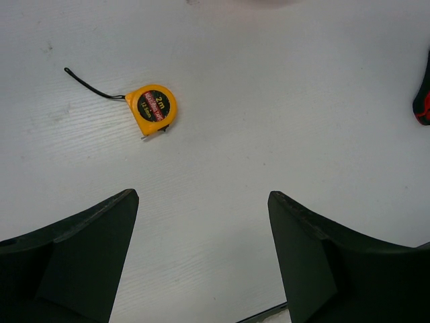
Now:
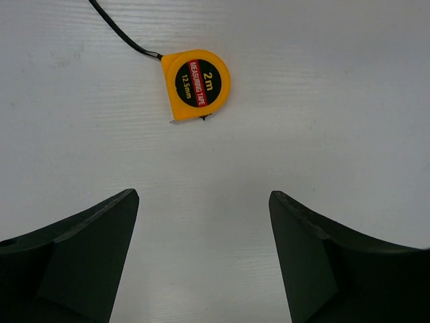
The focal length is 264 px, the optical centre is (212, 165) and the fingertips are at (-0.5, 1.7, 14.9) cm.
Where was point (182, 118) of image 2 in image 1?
[149, 133]
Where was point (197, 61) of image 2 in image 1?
[149, 92]
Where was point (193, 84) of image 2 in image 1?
[150, 107]
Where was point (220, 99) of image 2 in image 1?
[172, 113]
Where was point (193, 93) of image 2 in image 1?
[152, 113]
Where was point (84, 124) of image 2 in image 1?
[78, 157]
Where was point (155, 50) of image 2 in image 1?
[119, 94]
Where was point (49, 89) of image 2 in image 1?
[49, 140]
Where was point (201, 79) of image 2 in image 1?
[155, 103]
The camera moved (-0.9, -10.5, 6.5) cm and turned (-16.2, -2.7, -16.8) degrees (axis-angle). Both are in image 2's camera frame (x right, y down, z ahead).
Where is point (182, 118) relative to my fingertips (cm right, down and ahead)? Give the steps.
In image 1: (149, 133)
Lens distortion: small
Without the rotation = (149, 133) rotated by (16.2, 2.7, 16.8) degrees = (181, 37)
Shift in y = 37 - 118 = -81 px
Pixels from centre = 37 - 165 = -128 px
Depth = (focal length · move down - pixels from centre · move ahead) / shift = (264 · (-10.5) - (-128) · 6.5) / (-81) = (-2772 - (-832)) / (-81) = -1940 / (-81) = 24.0 cm
Right of the camera = (x - centre x) · depth / focal length = (182 - 212) · 24.0 / 264 = -2.7 cm
Down from the camera = (y - centre y) · depth / focal length = (118 - 165) · 24.0 / 264 = -4.3 cm
From the fingertips = (right, down, depth) - fingertips = (-2.7, -4.3, 24.0) - (-0.5, 1.7, 14.9) = (-2.2, -6.0, 9.1) cm
Between the fingers? no
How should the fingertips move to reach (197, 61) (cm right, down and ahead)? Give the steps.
In image 1: (149, 92)
Lens distortion: small
Without the rotation = (149, 92) rotated by (16.2, 2.7, 16.8) degrees = (193, -12)
Shift in y = -12 - 61 = -73 px
Pixels from centre = -12 - 165 = -177 px
Depth = (focal length · move down - pixels from centre · move ahead) / shift = (264 · (-10.5) - (-177) · 6.5) / (-73) = (-2772 - (-1150.5)) / (-73) = -1621.5 / (-73) = 22.2 cm
Right of the camera = (x - centre x) · depth / focal length = (197 - 212) · 22.2 / 264 = -1.3 cm
Down from the camera = (y - centre y) · depth / focal length = (61 - 165) · 22.2 / 264 = -8.7 cm
From the fingertips = (right, down, depth) - fingertips = (-1.3, -8.7, 22.2) - (-0.5, 1.7, 14.9) = (-0.8, -10.4, 7.3) cm
Between the fingers? no
